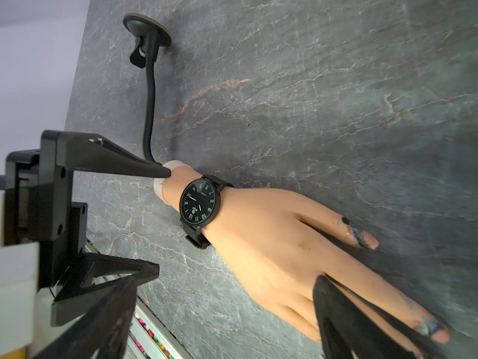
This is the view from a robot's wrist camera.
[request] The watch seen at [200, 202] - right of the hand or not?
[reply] no
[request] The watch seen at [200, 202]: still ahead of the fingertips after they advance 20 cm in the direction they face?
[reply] no
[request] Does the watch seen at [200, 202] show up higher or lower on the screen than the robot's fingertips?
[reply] higher
